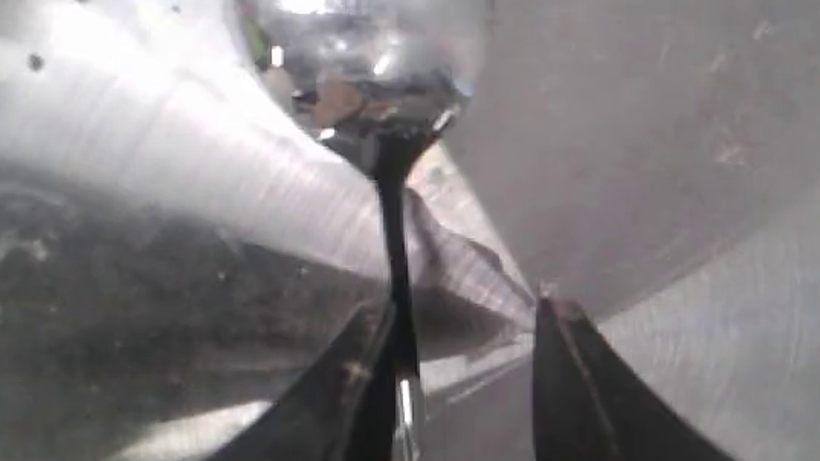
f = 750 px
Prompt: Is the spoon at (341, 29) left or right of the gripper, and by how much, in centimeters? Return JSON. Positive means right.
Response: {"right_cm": -1.8}

